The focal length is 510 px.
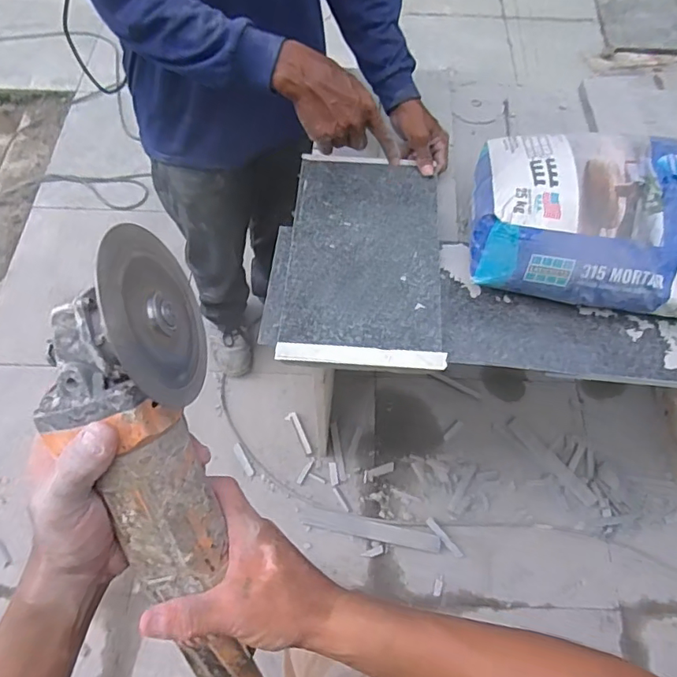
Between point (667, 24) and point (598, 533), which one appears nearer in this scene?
point (598, 533)

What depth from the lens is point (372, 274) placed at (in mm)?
723

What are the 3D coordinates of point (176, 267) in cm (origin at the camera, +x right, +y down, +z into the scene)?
(-10.4, -4.6, 33.1)

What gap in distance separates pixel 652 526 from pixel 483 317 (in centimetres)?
96.4

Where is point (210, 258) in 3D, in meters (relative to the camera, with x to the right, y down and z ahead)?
(-0.252, -0.157, 1.017)

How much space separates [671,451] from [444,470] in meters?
0.598

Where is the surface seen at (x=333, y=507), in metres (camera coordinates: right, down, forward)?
(-0.012, 0.431, 1.315)

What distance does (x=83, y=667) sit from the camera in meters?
1.167

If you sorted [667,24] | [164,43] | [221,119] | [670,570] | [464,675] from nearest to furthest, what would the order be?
[464,675]
[164,43]
[221,119]
[670,570]
[667,24]

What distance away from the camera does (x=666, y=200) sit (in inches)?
25.32

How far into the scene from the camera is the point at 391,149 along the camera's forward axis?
2.163ft

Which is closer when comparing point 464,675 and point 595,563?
point 464,675

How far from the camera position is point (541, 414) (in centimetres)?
144.4

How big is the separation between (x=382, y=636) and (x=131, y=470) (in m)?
0.185

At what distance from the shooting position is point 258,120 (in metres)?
0.792

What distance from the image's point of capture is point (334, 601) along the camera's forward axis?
12.98 inches

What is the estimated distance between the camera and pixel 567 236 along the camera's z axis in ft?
2.074

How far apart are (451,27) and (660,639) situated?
215.2 cm

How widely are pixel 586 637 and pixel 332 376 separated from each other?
877 mm

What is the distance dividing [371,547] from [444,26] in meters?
1.964

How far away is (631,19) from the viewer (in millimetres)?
2018

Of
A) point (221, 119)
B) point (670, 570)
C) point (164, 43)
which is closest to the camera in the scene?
point (164, 43)

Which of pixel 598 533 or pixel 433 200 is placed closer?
pixel 433 200
